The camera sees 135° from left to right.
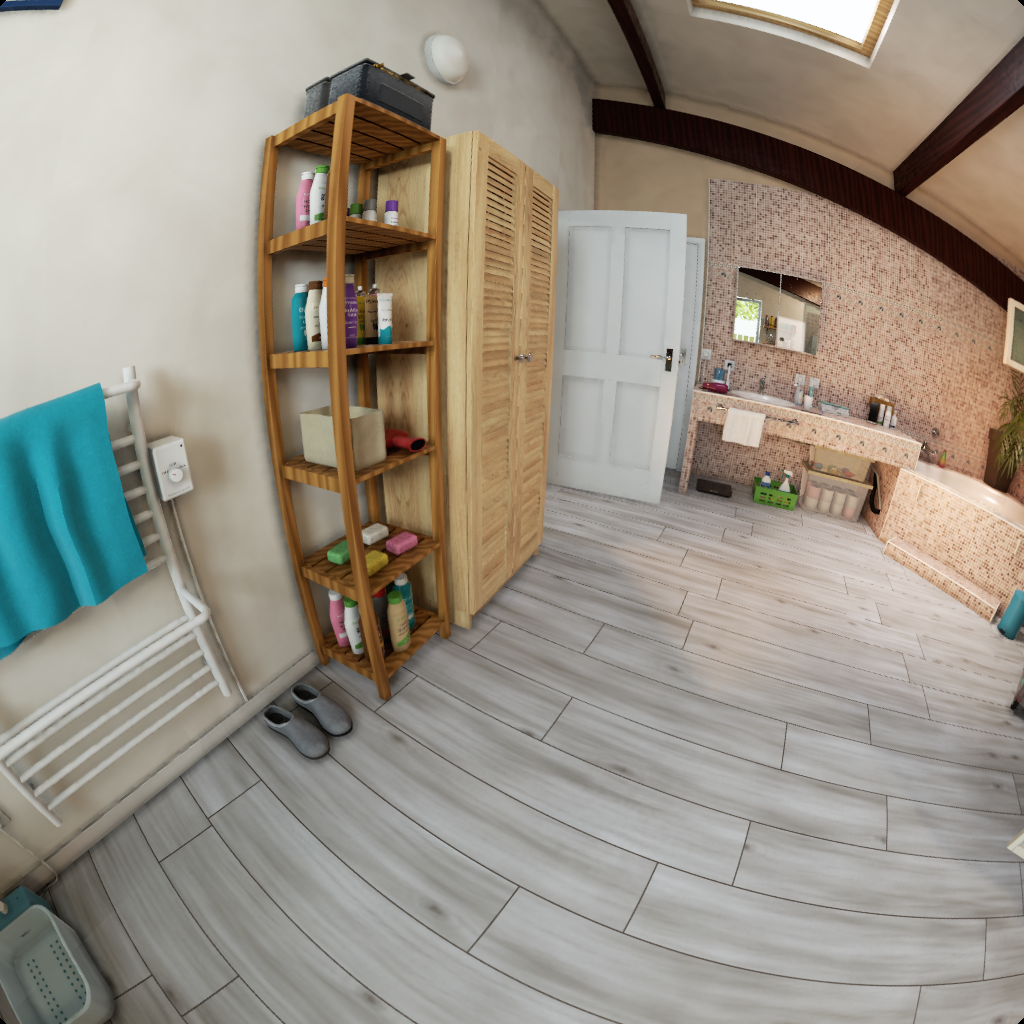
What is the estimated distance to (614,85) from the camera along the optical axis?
2459 mm

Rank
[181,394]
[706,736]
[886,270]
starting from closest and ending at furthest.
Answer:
[181,394], [706,736], [886,270]

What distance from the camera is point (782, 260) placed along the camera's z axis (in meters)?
2.58

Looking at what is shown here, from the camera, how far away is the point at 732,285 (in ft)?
9.40

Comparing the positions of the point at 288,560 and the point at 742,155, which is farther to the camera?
the point at 742,155

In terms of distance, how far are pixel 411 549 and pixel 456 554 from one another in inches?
8.71

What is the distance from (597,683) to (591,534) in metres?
1.18

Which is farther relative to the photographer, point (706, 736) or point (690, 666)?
point (690, 666)

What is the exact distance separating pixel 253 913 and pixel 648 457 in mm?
3061

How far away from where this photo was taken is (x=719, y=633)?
1.67m

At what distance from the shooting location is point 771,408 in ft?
8.58

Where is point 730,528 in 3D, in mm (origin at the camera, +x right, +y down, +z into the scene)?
(1444, 109, 2618)

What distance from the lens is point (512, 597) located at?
1918 mm

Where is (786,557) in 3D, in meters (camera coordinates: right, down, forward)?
(1.669, 0.277, 2.266)

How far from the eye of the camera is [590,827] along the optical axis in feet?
3.05

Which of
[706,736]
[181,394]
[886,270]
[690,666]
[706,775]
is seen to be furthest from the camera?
[886,270]

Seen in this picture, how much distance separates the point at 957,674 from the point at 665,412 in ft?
7.76

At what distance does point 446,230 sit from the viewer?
3.712 ft

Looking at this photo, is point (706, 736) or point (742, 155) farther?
point (742, 155)

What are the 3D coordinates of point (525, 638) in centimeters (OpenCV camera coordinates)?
(5.3, 50.0, 166.5)

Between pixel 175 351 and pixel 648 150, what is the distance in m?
3.83

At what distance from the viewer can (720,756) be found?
1109 millimetres

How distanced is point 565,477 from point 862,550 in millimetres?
2278
